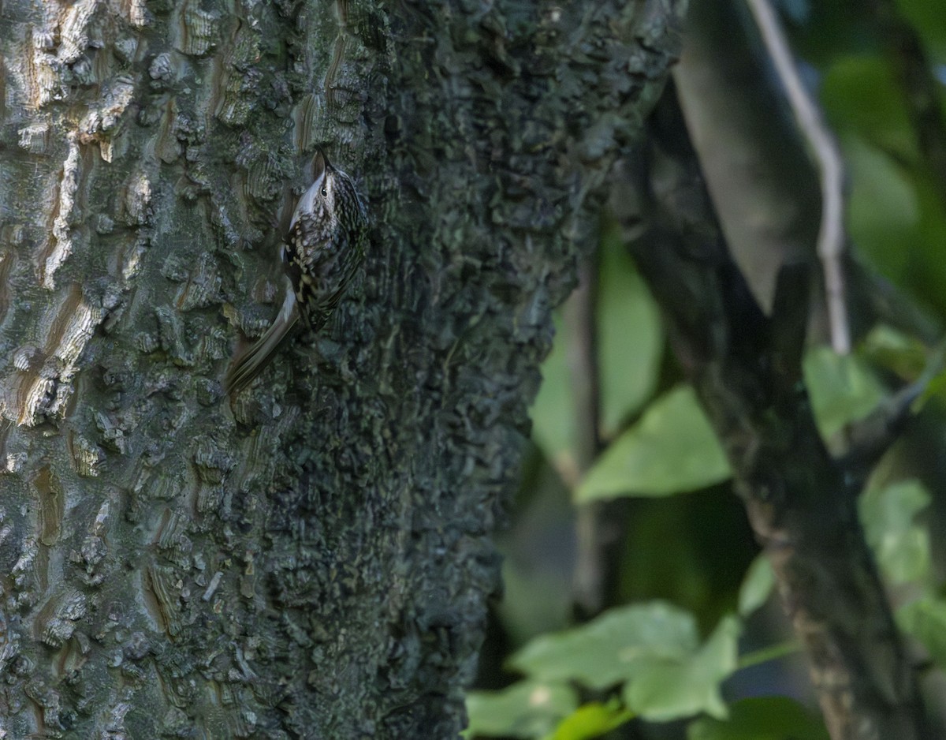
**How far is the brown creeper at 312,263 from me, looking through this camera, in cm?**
~65.4 cm

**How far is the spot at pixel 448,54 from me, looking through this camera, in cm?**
~73.7 cm

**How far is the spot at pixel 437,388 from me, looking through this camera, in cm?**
~75.6 cm

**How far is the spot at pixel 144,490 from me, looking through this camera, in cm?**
~64.5 cm

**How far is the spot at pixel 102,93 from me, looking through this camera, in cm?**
~61.8 cm

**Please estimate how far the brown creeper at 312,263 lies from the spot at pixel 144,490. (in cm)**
~13.1 cm

